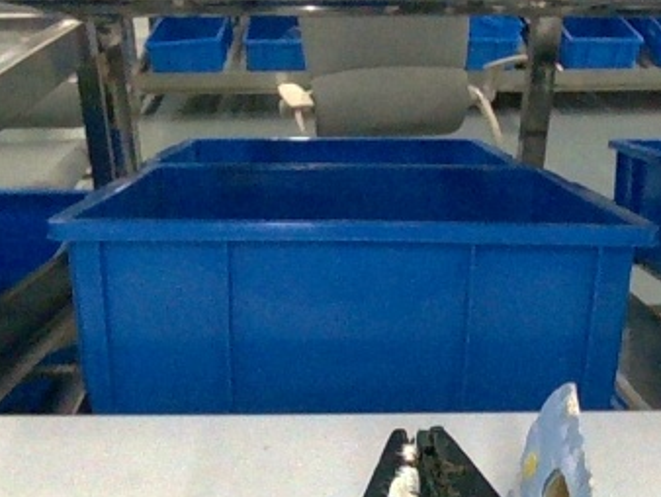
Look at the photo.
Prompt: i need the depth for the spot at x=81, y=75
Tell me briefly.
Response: Close to 46.5 inches.

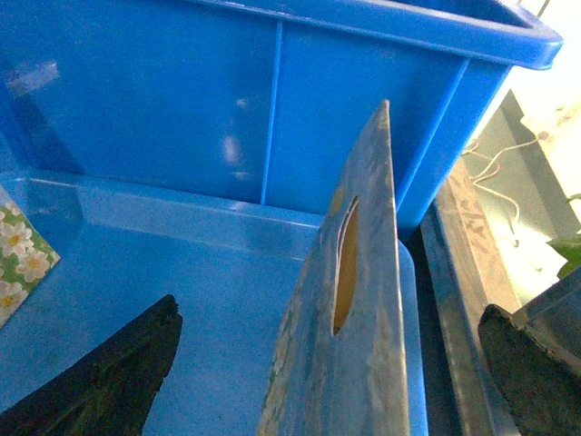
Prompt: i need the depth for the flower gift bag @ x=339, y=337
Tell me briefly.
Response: Close to 3.7 inches.

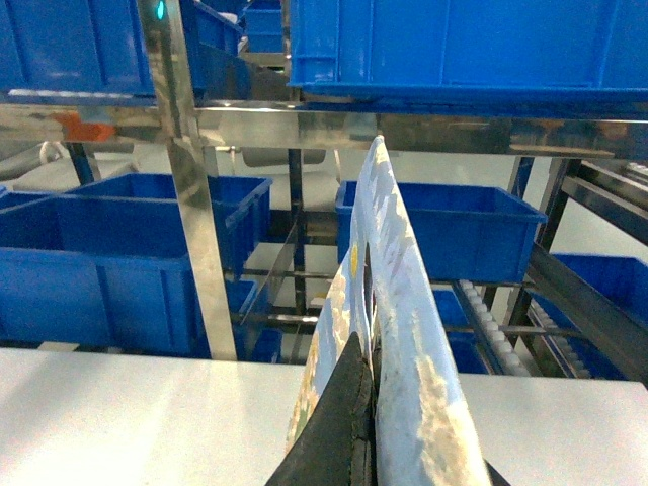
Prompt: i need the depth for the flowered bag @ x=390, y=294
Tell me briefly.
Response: Close to 3.4 inches.

